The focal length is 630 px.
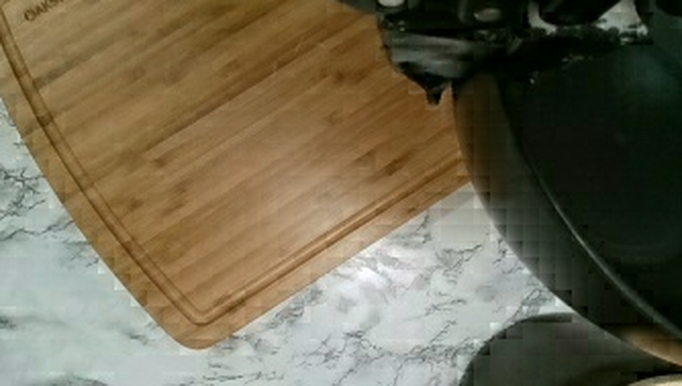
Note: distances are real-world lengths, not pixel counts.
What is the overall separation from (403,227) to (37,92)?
10.55 inches

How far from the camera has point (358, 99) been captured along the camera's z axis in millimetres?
437

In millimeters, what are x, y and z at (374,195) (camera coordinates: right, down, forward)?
(23, 1, 438)

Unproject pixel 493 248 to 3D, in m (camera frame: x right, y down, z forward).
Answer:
(0.111, 0.040, 0.457)

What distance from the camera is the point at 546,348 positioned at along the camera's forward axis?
0.405 m

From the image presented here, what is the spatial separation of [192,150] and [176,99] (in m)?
0.036

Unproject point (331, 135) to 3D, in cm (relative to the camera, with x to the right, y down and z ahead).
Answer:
(-0.6, -4.0, 43.6)

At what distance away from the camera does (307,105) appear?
43.6 cm

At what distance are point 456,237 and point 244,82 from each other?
7.34 inches

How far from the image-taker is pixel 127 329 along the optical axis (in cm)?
44.6

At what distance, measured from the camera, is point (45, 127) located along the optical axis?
43.0 centimetres

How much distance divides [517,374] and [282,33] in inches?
10.74

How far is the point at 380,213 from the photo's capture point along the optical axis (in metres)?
0.439

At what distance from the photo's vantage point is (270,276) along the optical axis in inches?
17.05

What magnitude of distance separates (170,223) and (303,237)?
9.1 centimetres

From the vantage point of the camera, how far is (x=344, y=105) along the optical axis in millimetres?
437

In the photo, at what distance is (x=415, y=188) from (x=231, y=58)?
0.155 m

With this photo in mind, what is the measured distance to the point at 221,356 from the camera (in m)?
0.448
